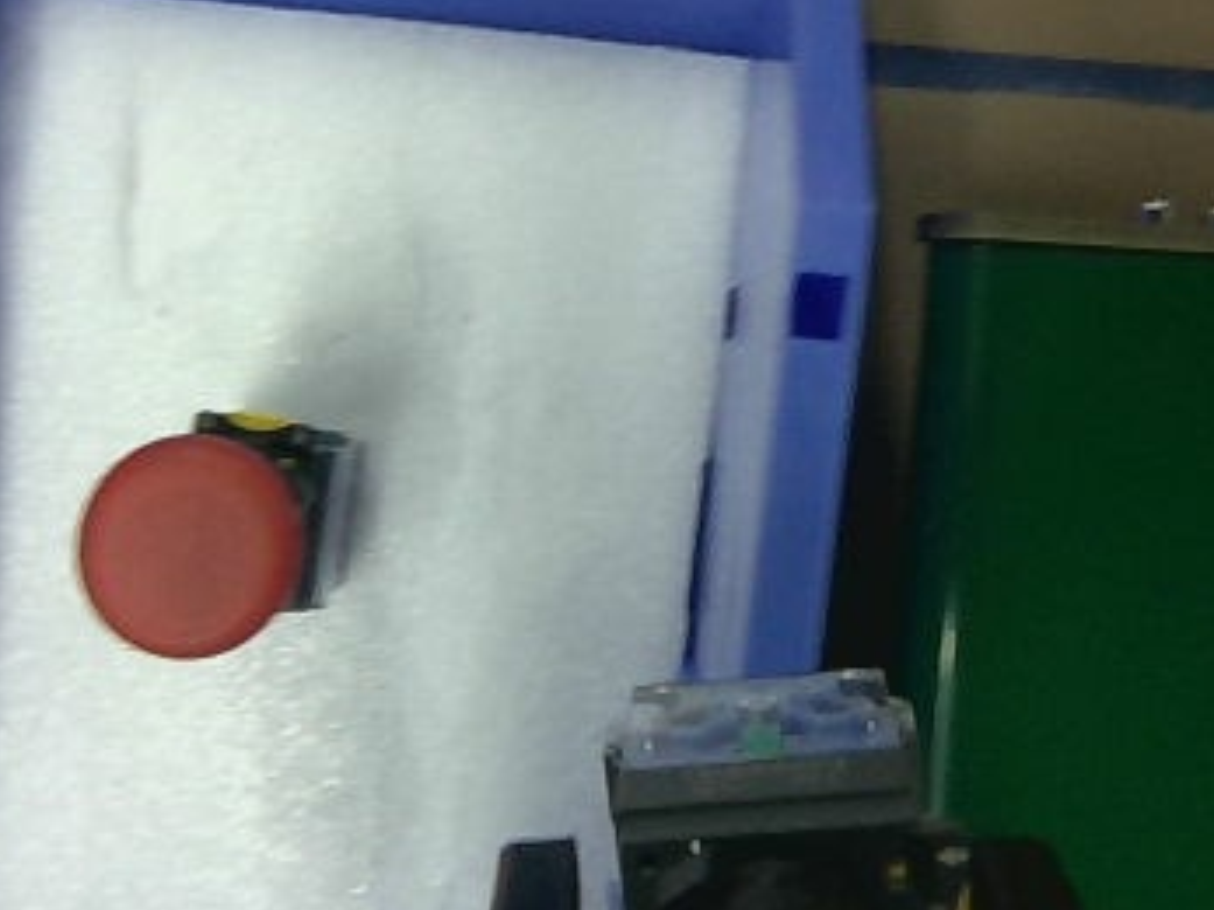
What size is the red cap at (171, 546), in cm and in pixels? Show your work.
Physical size ≈ 3.7 cm
Endpoints: (78, 546), (302, 546)
Size in the image = 302 - 78 = 224 px
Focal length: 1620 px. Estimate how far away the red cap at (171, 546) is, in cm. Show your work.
Distance = focal length × physical size / size in the image = 1620 × 3.7 / 224 = 26.8 cm
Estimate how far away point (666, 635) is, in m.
0.353
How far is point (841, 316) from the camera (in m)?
0.260
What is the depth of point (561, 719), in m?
0.352
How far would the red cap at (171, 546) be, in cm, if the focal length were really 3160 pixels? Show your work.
Distance = focal length × physical size / size in the image = 3160 × 3.7 / 224 = 52.2 cm
